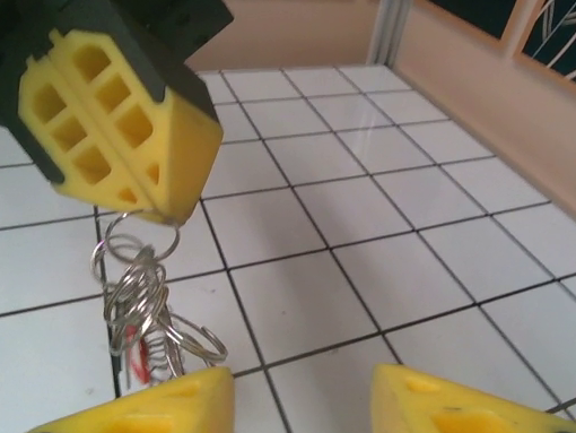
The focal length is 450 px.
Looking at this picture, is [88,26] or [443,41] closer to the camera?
[88,26]

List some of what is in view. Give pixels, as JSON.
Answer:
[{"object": "keyring", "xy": [141, 289]}]

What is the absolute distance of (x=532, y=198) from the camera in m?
0.53

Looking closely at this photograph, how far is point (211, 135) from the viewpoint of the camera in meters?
0.15

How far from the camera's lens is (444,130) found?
0.64 metres

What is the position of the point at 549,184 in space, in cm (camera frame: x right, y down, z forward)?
(34.0, -4.1, 57.3)

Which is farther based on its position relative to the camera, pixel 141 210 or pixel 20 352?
pixel 20 352

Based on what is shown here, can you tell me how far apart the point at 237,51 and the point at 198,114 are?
0.65m

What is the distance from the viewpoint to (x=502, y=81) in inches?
24.51

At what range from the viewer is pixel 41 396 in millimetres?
287

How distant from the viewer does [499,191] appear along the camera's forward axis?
1.743ft

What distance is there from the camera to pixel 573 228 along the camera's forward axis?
0.49 meters

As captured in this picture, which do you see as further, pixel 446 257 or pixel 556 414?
pixel 446 257

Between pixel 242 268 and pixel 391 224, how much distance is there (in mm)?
168

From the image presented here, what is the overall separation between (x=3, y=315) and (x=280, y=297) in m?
0.21

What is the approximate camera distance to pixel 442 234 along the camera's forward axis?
1.504 feet

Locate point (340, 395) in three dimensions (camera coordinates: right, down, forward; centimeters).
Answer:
(3.7, 12.6, 31.2)

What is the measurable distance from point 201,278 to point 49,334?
0.12 metres
